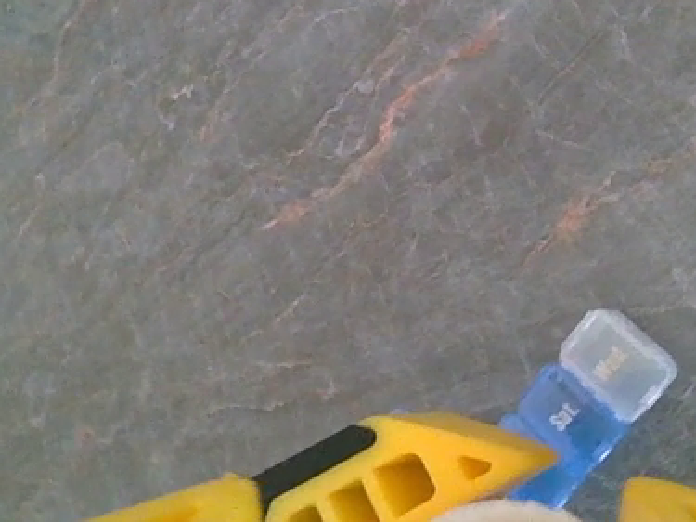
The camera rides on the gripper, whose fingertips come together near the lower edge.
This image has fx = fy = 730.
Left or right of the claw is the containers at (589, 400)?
Right, no doubt.
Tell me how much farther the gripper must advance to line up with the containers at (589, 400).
It's 6.3 inches.
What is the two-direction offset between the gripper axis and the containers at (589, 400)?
Shift 2.3 inches to the right and 4.2 inches down.
